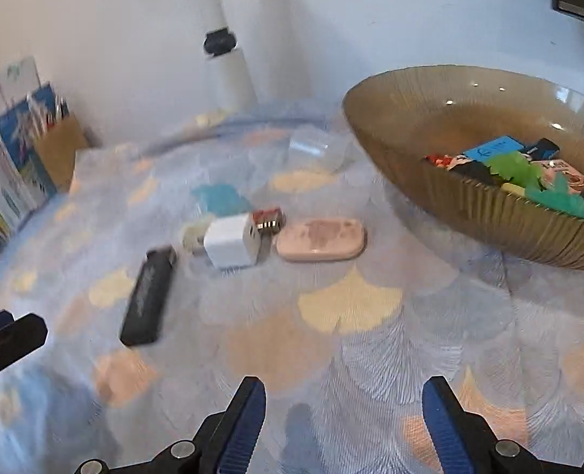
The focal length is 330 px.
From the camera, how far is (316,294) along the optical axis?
183 mm

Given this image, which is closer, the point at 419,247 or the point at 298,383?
the point at 298,383

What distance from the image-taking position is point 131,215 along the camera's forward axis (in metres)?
0.316

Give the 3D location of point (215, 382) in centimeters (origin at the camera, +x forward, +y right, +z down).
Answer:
(15.4, -4.1, 7.2)

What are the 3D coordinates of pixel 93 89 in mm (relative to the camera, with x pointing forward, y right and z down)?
(478, -360, -280)

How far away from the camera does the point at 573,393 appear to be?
0.098m

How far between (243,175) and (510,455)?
0.948 ft

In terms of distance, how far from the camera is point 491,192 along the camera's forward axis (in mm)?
109

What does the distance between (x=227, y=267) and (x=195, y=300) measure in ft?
0.101

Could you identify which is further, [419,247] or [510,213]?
[419,247]

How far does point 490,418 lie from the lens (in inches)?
4.13

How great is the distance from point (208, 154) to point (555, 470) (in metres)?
0.360

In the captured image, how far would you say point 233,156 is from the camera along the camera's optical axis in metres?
0.319

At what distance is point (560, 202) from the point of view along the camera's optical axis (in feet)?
0.477

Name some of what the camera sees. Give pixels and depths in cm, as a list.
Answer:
- bowl (548, 235): 10.5 cm
- black bar (149, 297): 20.2 cm

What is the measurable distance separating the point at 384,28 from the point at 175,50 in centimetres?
28.5

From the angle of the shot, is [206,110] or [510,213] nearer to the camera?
[510,213]

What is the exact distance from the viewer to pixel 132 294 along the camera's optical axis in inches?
8.25
